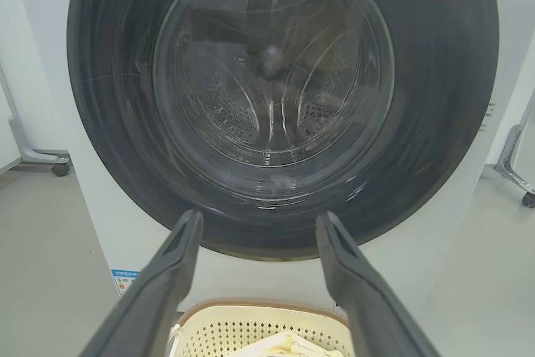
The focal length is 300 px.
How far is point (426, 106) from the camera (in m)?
0.327
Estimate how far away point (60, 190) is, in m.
1.019
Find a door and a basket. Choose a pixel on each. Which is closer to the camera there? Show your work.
Door: pixel (113, 116), depth ≈ 37.2 cm
Basket: pixel (210, 340), depth ≈ 48.6 cm
Depths: 37.2 < 48.6
Answer: door
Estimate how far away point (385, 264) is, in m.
0.479
